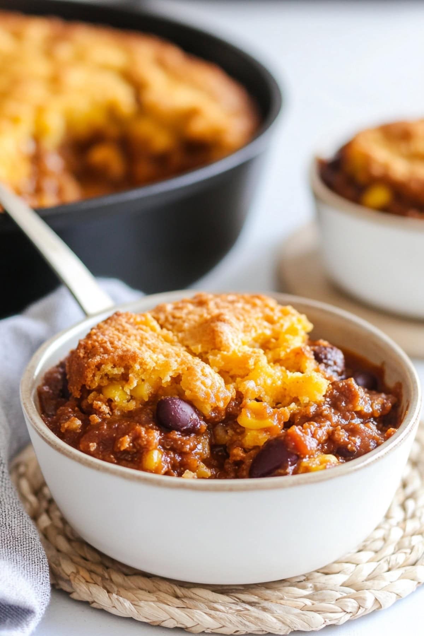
Now find how far the corn kernel @ (317,463) is from the chili cornbread casserole @ (216,393). No need to be exact. Answer in a sentence. Answer: A straight line from the chili cornbread casserole @ (216,393) to the corn kernel @ (317,463) would be 4 cm long.
How far into the scene is the chili cornbread casserole @ (216,393), counting from the camera? No need to be exact. Answer in a sentence. Answer: The chili cornbread casserole @ (216,393) has a depth from the camera of 38 cm.
If I'm looking through this camera, how far away is the corn kernel @ (317,463)? No need to be exact. Answer in a sentence. Answer: Seen from the camera, the corn kernel @ (317,463) lies at a depth of 36 cm.
What's the depth of the kidney bean @ (272,458) in this frame? No need to be exact. Answer in a sentence. Answer: The kidney bean @ (272,458) lies at roughly 36 cm from the camera.
